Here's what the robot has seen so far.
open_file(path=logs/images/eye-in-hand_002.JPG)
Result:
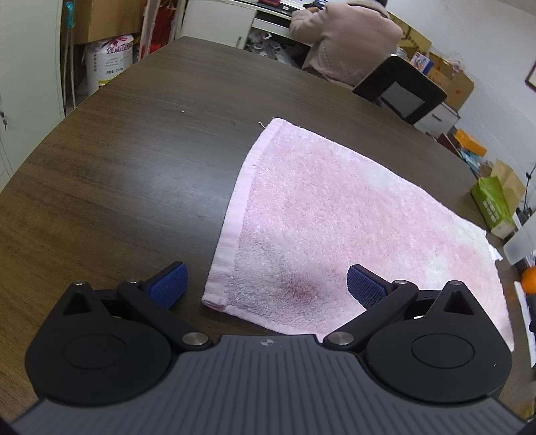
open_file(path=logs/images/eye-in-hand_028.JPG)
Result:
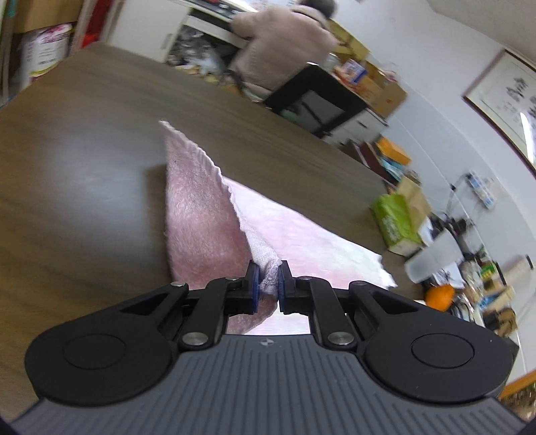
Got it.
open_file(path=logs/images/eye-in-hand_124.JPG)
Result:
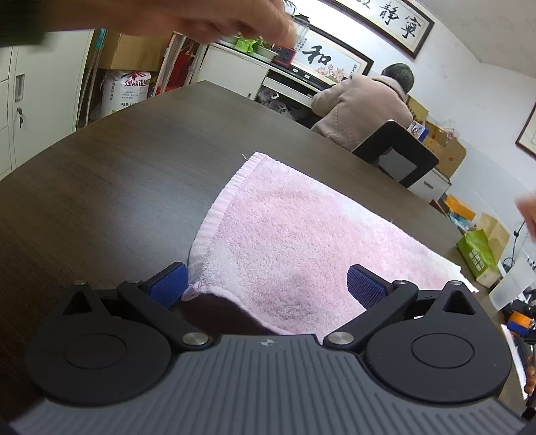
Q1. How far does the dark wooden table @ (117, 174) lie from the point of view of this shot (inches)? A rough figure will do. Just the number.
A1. 8

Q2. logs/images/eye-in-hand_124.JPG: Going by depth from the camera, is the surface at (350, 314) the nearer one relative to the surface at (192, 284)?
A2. no

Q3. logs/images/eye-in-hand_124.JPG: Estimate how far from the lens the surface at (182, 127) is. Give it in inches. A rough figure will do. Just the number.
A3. 13

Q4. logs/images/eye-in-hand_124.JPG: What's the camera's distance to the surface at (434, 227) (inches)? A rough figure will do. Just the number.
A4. 22

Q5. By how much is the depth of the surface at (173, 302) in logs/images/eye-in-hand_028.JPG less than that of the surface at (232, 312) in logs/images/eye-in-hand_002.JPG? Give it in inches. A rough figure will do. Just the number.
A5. 3

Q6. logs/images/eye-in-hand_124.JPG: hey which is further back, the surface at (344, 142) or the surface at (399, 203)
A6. surface at (344, 142)

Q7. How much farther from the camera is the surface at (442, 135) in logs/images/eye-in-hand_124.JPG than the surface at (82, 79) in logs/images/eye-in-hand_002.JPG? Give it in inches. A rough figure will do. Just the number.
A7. 19

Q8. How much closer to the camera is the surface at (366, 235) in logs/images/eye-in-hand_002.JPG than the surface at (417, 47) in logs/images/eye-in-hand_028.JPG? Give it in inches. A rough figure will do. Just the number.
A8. 56

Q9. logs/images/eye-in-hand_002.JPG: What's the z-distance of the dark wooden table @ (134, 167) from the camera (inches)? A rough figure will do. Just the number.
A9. 8

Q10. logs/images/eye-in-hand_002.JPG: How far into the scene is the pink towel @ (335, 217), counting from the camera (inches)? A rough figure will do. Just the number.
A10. 9

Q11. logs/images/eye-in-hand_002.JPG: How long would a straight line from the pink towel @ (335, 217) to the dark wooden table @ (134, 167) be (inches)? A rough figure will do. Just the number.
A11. 7

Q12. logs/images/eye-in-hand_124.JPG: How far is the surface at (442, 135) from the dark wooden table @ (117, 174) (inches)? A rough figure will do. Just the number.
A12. 88

